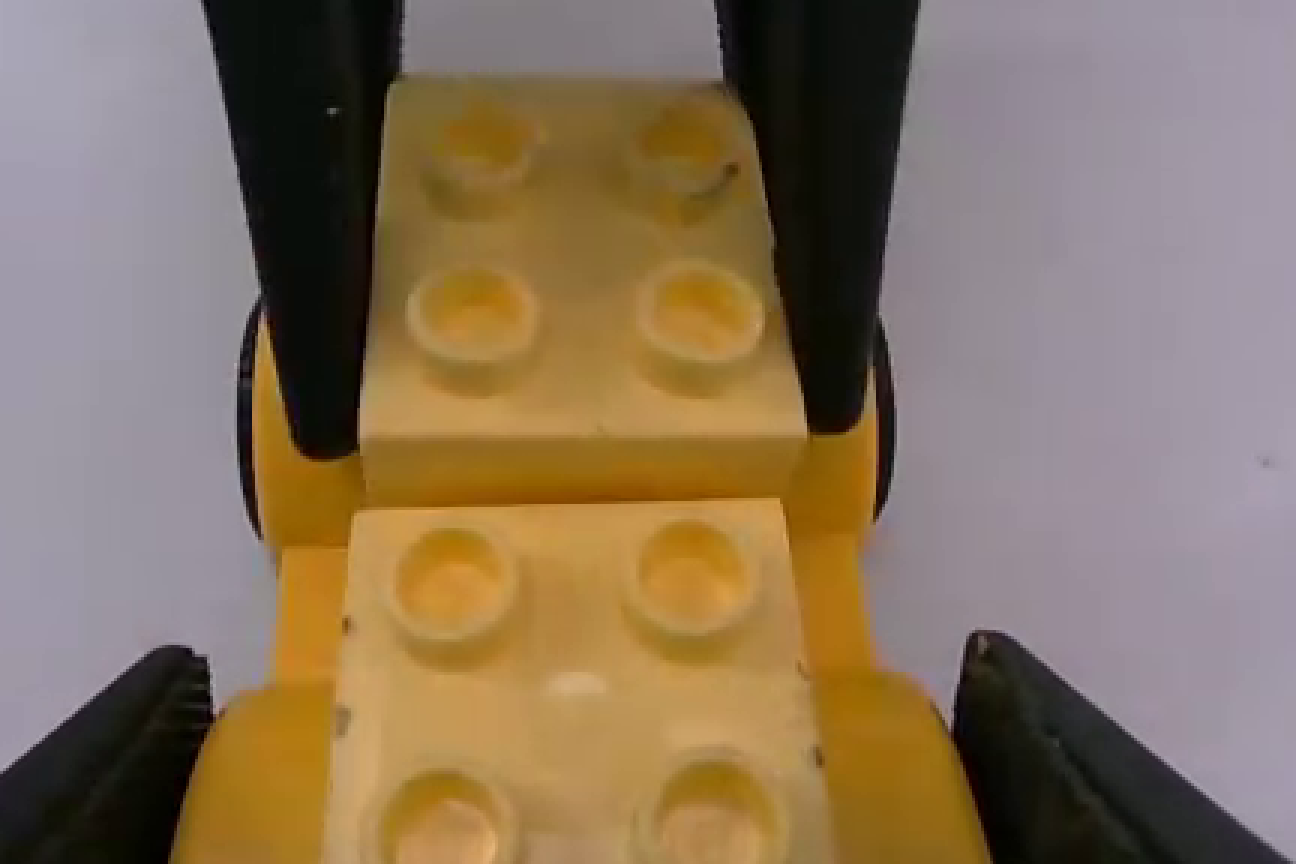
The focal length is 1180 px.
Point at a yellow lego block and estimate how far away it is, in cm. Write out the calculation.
Location: (580, 751)
Edge pixels: (337, 741), (817, 741)
Apparent span = 817 - 337 = 480 px
Real span ≈ 3.0 cm
Distance from the camera = focal length · real span / apparent span = 1180 · 3.0 / 480 = 7.4 cm
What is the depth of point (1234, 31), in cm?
17.7
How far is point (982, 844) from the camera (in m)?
0.077
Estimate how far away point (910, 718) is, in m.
0.084
